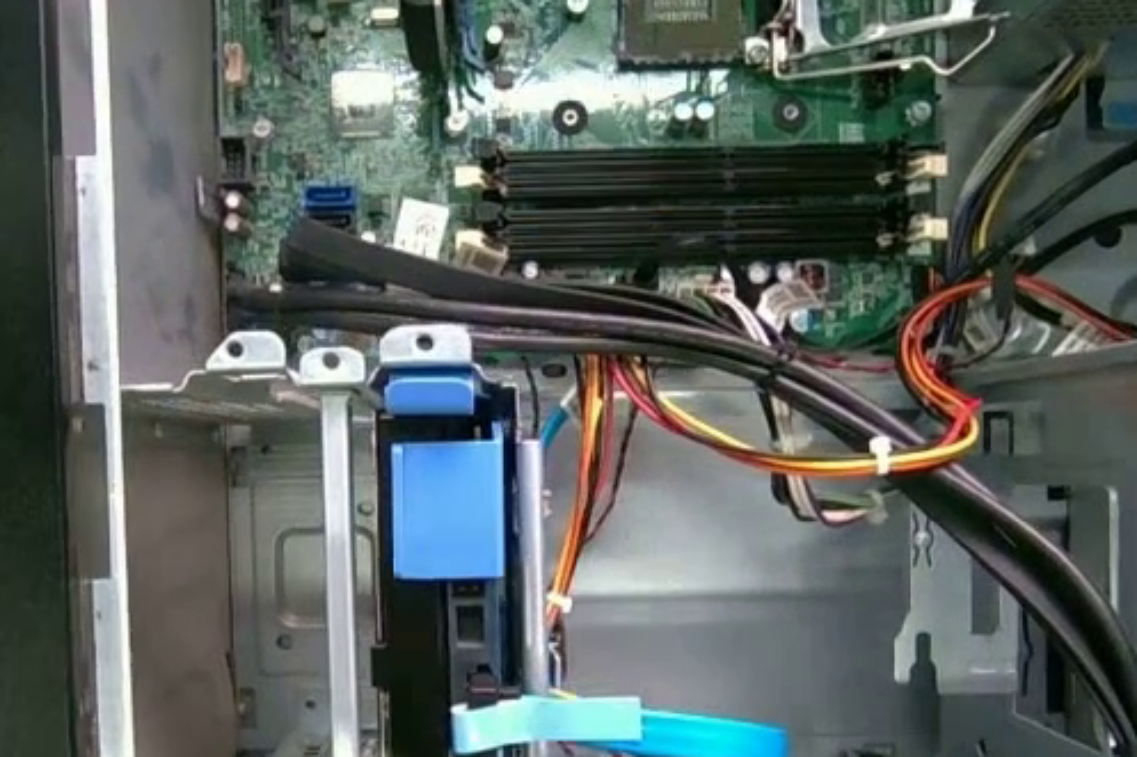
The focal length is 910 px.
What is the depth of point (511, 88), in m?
0.307
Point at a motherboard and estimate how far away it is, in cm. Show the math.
Position in the image: (504, 106)
Opposite edges: (220, 141), (936, 141)
Apparent size = 936 − 220 = 716 px
True size ≈ 24.1 cm
Distance = focal length × true size ÷ apparent size = 910 × 24.1 ÷ 716 = 30.6 cm
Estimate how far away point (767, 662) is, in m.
0.330
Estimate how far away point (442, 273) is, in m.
0.238
